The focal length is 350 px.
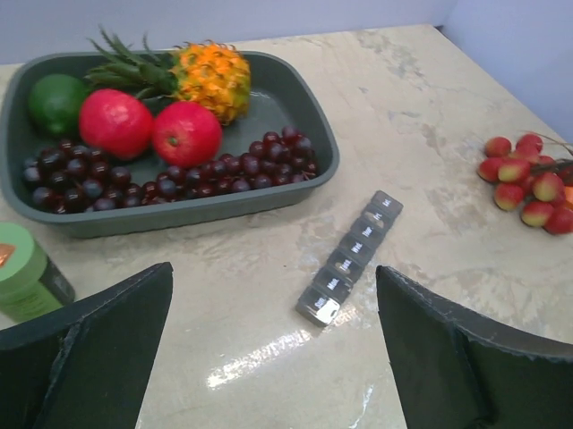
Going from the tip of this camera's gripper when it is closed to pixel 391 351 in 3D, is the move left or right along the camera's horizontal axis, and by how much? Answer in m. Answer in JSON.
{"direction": "right", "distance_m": 0.045}

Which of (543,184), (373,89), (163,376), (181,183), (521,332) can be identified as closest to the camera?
(521,332)

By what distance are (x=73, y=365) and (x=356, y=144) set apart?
0.499 metres

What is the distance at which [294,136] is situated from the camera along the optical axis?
0.416 metres

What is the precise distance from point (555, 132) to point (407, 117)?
32.7 cm

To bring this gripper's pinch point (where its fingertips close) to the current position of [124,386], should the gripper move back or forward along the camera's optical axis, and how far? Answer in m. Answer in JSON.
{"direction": "back", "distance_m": 0.043}

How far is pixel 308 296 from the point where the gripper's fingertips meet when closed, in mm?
216

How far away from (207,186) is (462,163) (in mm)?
410

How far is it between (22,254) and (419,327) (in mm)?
263

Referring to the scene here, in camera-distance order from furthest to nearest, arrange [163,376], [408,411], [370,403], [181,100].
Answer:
[181,100]
[370,403]
[163,376]
[408,411]

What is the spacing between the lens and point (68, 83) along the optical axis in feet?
1.292

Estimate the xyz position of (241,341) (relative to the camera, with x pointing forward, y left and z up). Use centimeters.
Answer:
(33.9, 5.0, -12.1)

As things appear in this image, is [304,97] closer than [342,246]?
No

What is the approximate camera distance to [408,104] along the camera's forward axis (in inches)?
24.46

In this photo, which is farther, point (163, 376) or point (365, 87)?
point (365, 87)

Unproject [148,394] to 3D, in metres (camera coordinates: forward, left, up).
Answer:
(0.299, 0.125, -0.153)

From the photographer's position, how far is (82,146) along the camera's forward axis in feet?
1.275

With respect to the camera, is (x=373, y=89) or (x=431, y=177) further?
(x=373, y=89)

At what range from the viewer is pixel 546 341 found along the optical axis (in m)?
0.076

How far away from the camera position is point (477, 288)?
0.431 meters

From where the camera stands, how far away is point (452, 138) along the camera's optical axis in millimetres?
591

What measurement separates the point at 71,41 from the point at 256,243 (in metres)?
0.408

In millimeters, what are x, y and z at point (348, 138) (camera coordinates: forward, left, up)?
(537, -87, 121)

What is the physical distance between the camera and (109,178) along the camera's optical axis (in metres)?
0.354

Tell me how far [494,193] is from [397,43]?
0.413m

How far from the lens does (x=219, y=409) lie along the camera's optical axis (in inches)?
11.93

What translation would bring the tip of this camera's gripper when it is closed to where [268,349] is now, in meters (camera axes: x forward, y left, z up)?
(0.191, 0.015, -0.105)
